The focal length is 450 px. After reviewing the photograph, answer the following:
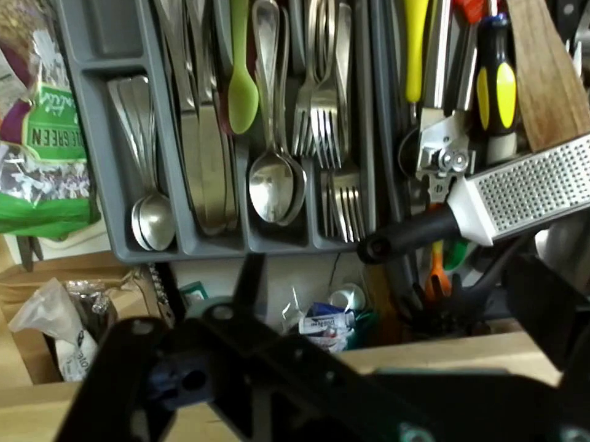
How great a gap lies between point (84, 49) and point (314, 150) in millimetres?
214

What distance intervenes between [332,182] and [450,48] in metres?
0.149

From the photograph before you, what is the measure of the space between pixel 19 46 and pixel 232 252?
0.245 meters

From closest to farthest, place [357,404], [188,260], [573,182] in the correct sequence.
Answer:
[357,404], [573,182], [188,260]

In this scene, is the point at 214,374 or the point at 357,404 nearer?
the point at 357,404

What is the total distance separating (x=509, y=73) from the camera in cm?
35.5

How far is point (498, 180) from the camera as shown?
0.395m

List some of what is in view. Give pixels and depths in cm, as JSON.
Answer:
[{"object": "grater", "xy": [544, 184], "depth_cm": 38.6}, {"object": "grey cutlery tray", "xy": [212, 246], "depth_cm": 45.3}]

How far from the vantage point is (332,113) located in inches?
15.50

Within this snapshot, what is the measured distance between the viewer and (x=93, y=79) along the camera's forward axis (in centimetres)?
39.8

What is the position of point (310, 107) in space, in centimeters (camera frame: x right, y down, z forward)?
(1.3, -10.0, 39.6)

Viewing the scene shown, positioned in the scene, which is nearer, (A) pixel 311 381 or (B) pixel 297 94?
(A) pixel 311 381

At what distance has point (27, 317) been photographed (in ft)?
1.442

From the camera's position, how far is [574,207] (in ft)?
1.254

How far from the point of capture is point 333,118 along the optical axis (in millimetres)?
395

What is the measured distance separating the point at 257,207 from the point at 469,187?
19.3 cm

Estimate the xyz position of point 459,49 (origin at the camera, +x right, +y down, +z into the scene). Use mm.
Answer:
(136, -142, 371)

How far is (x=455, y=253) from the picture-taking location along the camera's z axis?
0.434 metres
